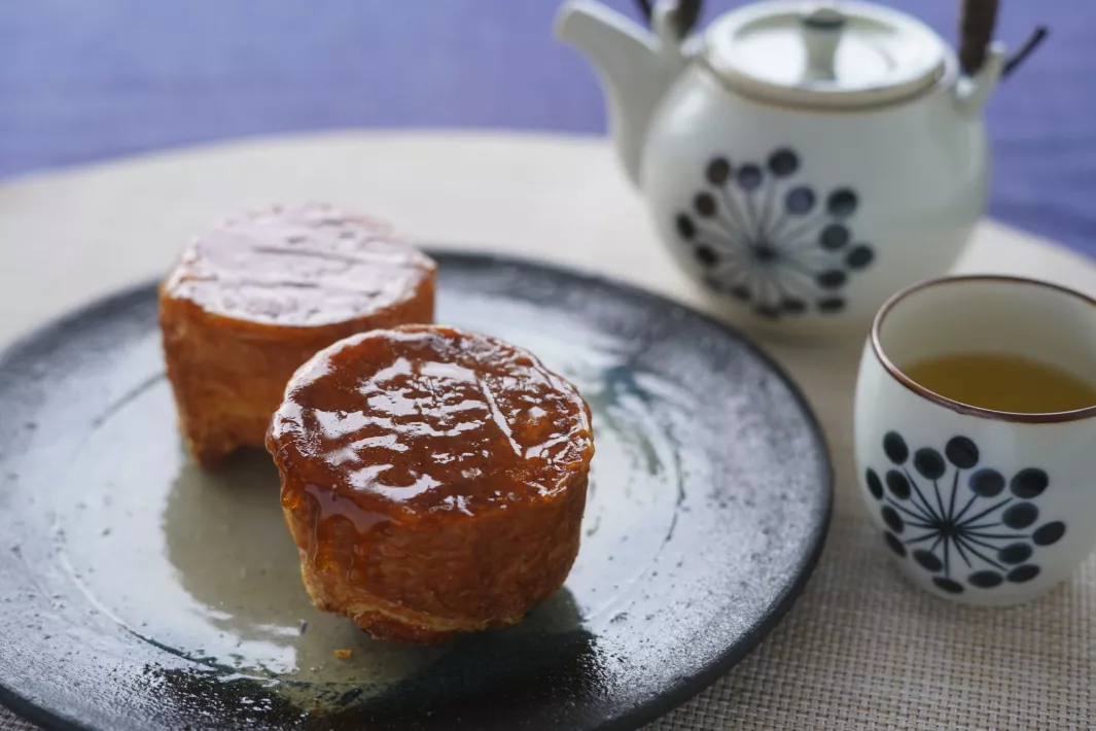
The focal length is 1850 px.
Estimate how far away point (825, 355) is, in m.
0.477
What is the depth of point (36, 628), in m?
0.366
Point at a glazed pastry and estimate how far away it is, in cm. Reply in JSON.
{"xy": [431, 479], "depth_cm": 35.8}
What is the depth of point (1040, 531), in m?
0.372
